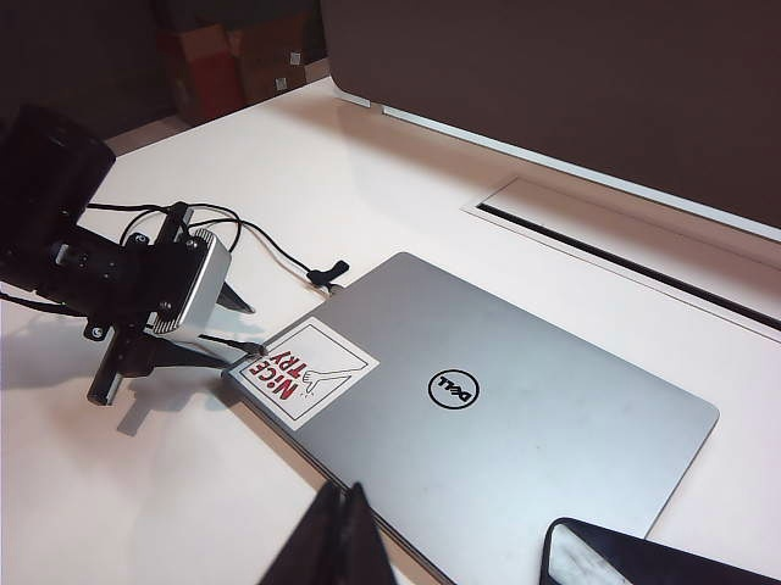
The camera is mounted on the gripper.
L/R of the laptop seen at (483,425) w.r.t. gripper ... Right
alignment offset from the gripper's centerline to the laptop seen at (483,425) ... Right 68 millimetres / down 218 millimetres
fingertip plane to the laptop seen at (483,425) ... 237 millimetres
